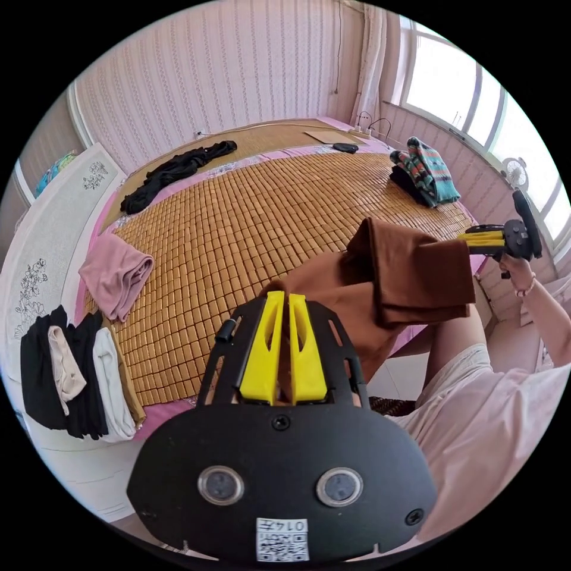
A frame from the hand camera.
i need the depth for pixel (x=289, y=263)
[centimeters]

Somewhere near 36.9 cm.

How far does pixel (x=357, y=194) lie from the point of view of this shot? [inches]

It's about 18.9 in away.

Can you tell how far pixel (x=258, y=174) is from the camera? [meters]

The depth is 0.538 m.

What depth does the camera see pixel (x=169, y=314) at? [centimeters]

Roughly 32.2 cm from the viewpoint.

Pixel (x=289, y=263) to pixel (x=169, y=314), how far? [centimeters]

Just about 29.8 cm.

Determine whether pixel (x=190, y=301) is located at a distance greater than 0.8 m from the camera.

no

